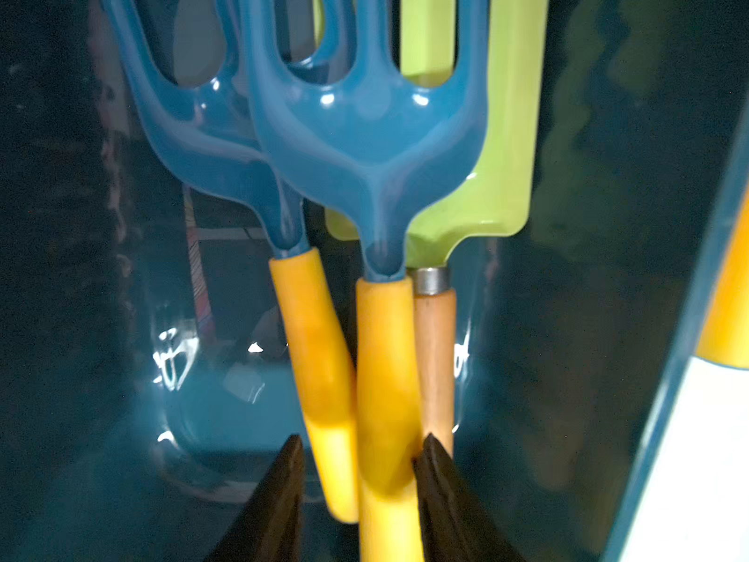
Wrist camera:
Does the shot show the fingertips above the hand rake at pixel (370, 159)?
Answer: No.
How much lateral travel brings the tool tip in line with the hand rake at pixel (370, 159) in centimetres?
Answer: 0.3 centimetres right, roughly.
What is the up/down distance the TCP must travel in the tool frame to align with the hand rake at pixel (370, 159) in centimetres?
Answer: 7.6 centimetres up in the wrist view.
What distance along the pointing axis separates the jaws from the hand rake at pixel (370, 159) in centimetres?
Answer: Still 3.1 centimetres.
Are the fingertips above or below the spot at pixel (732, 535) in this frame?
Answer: The fingertips appear above the spot at pixel (732, 535) in the frame.
